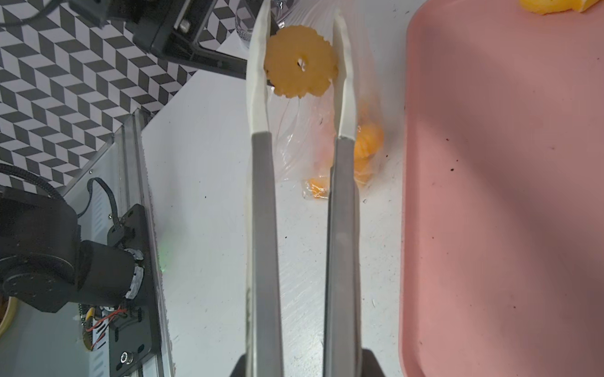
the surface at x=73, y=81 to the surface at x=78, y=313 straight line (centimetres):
33.6
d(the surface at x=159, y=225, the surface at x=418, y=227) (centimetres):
30.1
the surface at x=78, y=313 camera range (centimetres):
38.2
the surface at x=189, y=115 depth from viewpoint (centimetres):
43.6
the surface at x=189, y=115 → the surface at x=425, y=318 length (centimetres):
38.1
